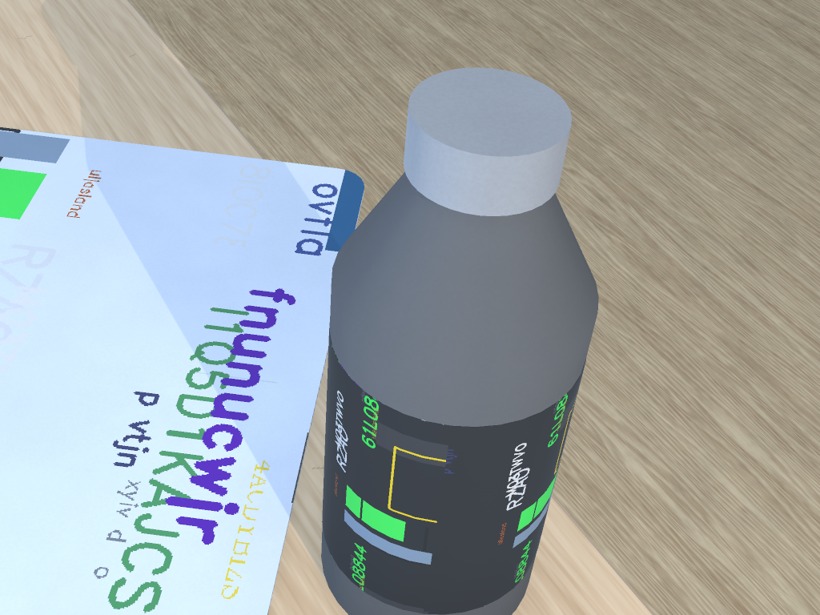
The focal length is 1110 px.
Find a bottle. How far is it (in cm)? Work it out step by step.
Pixel: (455, 356)
Endpoints: (329, 337), (588, 347)
Apparent size = sqrt((588 - 329)**2 + (347 - 337)**2) = 259 px
True size ~ 5.3 cm
Distance = focal length * true size / apparent size = 1110 * 5.3 / 259 = 22.7 cm
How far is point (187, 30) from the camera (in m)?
2.27
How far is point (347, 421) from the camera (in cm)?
23.7
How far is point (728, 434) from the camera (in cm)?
154.8
